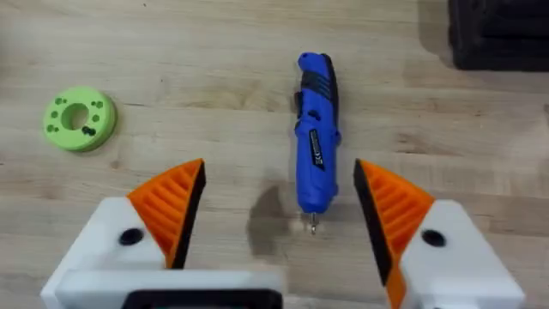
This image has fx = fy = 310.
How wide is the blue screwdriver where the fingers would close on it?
1.9 inches

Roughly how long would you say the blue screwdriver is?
8.0 inches

